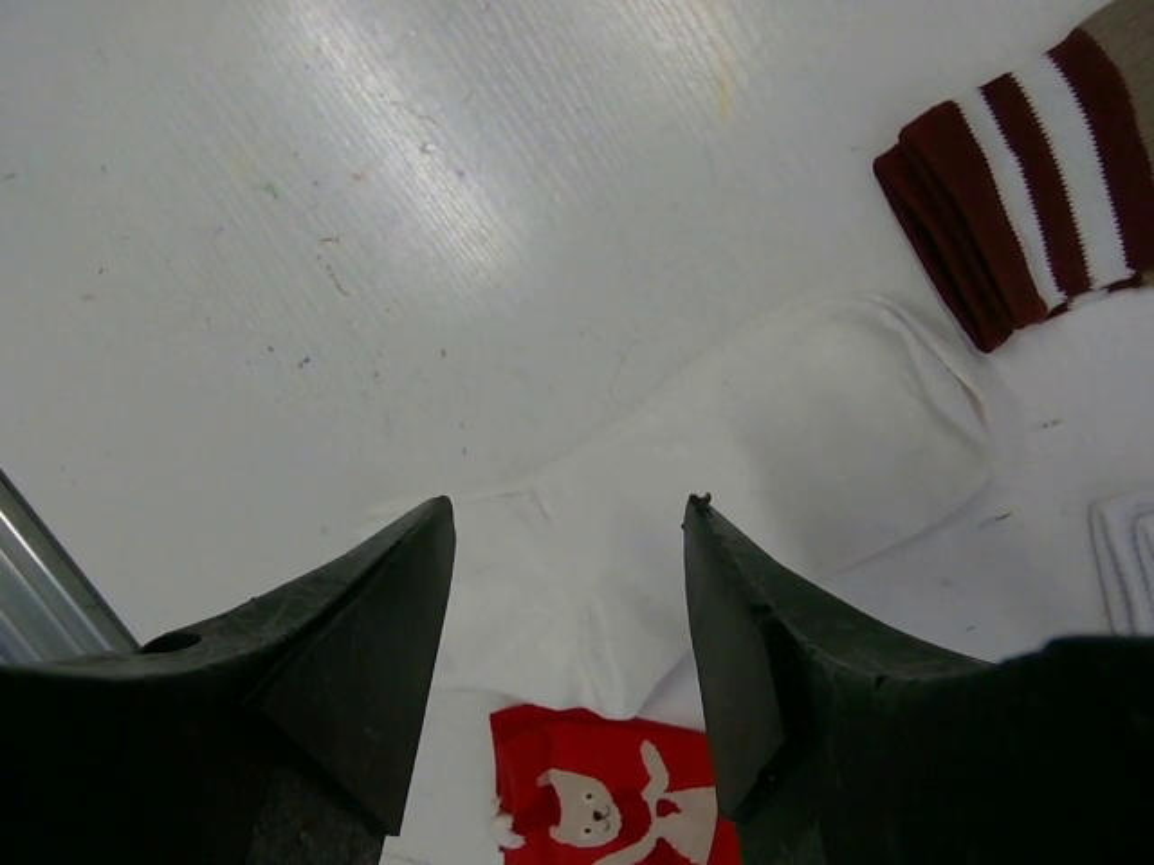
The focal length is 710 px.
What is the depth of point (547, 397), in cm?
27.2
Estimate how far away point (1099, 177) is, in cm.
20.6
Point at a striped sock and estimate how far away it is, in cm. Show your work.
Pixel: (1019, 184)
Edge pixels: (1006, 76), (1124, 287)
Size in pixels = √((1124 − 1006)² + (287 − 76)²) = 242 px
Physical size ≈ 7.3 cm
Distance from the camera = focal length × physical size / size in pixels = 710 × 7.3 / 242 = 21.4 cm
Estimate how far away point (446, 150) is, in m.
0.256
